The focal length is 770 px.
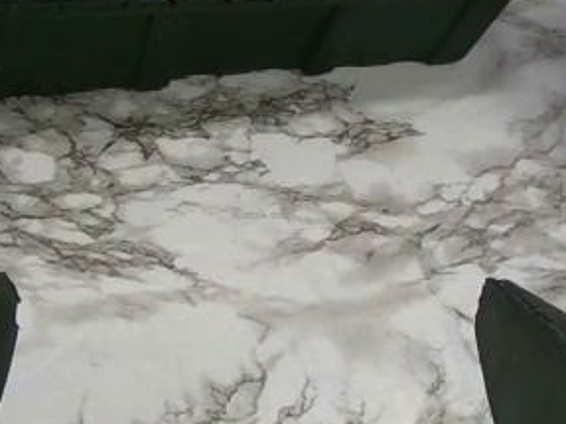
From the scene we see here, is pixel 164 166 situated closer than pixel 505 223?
Yes

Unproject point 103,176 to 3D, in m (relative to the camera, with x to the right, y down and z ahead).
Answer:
(-0.101, -0.020, 0.435)

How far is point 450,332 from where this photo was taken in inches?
17.73

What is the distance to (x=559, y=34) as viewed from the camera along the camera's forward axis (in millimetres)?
645

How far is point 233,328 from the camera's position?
41.0 centimetres

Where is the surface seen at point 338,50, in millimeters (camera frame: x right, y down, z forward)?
(36, -106, 506)

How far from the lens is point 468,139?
542mm

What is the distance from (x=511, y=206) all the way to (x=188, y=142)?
22.1cm

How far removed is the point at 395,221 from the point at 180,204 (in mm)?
135

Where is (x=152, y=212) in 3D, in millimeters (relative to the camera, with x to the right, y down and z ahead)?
(-73, 0, 433)

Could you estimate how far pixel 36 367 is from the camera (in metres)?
0.368

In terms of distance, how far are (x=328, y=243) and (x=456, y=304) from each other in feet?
0.279

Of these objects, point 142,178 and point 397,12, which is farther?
point 397,12

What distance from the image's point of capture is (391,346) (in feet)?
1.421

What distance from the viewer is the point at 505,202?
20.50 inches

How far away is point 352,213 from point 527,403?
351 mm

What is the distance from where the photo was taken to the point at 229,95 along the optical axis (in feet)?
1.626

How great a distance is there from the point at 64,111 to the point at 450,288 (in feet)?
0.829

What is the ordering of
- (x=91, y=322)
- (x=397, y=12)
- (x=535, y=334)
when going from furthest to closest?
(x=397, y=12) → (x=91, y=322) → (x=535, y=334)

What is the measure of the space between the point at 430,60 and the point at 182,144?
0.208 meters

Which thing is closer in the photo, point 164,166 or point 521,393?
point 521,393

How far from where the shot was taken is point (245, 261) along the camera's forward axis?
1.424 feet

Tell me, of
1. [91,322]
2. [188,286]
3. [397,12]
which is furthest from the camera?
[397,12]
